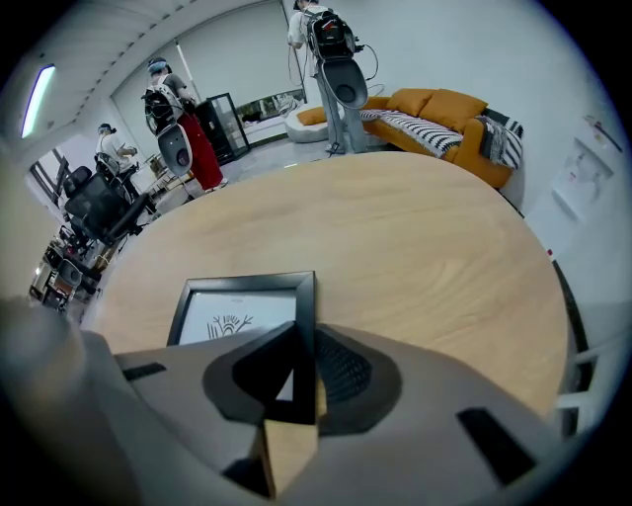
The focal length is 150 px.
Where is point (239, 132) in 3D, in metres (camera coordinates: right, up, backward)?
(-1.119, 2.011, -1.960)

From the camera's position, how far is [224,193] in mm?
281

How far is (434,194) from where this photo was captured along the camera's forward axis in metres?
0.168

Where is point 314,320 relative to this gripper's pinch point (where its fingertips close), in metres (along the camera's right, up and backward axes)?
(0.013, -0.001, -0.008)

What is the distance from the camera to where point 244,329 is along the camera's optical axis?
0.111m

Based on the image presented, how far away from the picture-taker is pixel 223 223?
214 mm

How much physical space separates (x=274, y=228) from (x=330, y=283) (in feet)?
0.326

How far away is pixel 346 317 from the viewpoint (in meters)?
0.109

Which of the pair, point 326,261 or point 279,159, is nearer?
point 326,261

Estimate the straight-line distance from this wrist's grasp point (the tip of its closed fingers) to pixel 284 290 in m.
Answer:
0.030

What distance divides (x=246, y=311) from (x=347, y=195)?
0.609ft

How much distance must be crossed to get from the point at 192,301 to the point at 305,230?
0.494ft

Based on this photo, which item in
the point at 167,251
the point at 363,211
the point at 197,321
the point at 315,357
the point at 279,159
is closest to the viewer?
the point at 315,357

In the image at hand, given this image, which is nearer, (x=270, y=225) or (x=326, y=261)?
(x=326, y=261)

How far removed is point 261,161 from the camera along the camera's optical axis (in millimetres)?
1690

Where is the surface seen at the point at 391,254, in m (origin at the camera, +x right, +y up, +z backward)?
(0.081, -0.001, -0.132)

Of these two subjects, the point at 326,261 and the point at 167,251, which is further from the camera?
the point at 167,251

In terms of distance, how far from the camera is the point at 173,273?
177mm

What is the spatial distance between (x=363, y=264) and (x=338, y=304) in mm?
45

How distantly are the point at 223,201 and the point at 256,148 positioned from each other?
267.0 centimetres

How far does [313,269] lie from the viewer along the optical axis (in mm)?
139

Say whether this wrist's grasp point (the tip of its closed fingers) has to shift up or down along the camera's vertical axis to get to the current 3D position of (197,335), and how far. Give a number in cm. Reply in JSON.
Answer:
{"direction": "down", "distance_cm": 3.0}

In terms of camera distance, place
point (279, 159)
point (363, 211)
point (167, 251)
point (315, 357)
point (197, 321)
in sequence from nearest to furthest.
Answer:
point (315, 357) → point (197, 321) → point (363, 211) → point (167, 251) → point (279, 159)

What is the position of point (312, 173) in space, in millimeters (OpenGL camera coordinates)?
(10, 144, -249)

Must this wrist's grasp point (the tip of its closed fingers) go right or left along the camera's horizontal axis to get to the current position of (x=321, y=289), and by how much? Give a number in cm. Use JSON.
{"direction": "right", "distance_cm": 2.0}

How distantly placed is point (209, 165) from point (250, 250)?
74.44 inches

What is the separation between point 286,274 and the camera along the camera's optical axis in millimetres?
129
